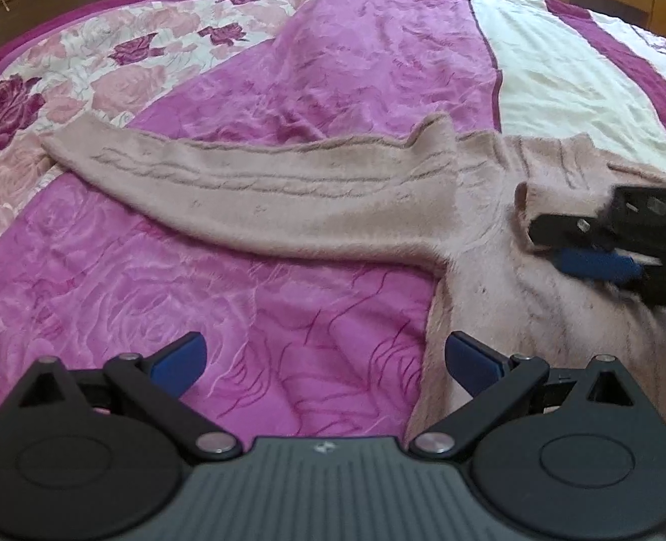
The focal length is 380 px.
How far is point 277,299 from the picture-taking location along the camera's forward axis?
211mm

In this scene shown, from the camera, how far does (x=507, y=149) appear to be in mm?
310

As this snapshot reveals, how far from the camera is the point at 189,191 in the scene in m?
0.28

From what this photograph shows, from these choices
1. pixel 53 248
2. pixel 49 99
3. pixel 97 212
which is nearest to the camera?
pixel 53 248

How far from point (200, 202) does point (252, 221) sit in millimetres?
51

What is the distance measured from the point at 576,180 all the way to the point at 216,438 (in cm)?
35.0

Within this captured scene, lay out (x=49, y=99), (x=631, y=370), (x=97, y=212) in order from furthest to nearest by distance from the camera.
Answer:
(x=49, y=99) > (x=97, y=212) > (x=631, y=370)

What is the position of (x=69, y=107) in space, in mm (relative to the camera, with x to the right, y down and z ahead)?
(-328, -195, 346)

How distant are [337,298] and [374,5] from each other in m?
0.81

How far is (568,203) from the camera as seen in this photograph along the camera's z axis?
0.23m

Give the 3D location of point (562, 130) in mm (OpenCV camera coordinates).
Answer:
(264, -155, 347)

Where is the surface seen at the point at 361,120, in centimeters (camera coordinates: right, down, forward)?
(2.6, -13.6, 32.1)

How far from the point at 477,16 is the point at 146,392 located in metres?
0.93

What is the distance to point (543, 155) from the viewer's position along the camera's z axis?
0.31 meters

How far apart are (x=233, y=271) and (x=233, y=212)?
0.05 meters

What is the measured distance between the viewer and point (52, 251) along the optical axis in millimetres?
230

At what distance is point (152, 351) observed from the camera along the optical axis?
0.601ft

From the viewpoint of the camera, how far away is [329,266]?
224 mm

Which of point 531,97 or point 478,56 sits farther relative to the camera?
point 478,56

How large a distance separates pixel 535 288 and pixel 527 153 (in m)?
0.18

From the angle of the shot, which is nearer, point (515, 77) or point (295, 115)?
point (295, 115)

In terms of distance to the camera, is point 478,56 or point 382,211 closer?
point 382,211

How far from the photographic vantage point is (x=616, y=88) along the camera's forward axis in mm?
430
